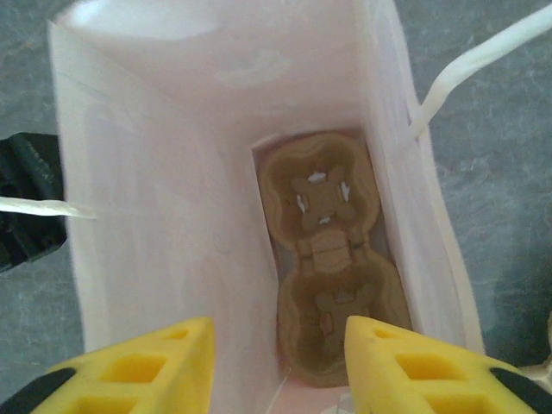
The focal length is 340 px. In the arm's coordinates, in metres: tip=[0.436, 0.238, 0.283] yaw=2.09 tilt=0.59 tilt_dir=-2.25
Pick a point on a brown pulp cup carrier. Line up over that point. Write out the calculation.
Brown pulp cup carrier: pixel (328, 260)
Where the gripper would land: (336, 265)
Gap right in the picture ≈ -0.008 m
Gap up in the picture ≈ 0.004 m
Picture right, in the arm's axes = (cos(yaw), sin(yaw)) = (cos(2.09), sin(2.09)) = (-0.496, 0.868)
Picture up, in the arm's axes = (-sin(yaw), cos(yaw)) = (-0.868, -0.496)
Move = gap right × picture right + gap up × picture up = -0.008 × (-0.496, 0.868) + 0.004 × (-0.868, -0.496) = (0.000, -0.009) m
New position = tip + move = (0.436, 0.238) + (0.000, -0.009) = (0.436, 0.229) m
Length of the move = √(0.000² + (-0.009)²) = 0.009 m
Lined up already (within 0.02 m)? 0.009 < 0.02, so yes
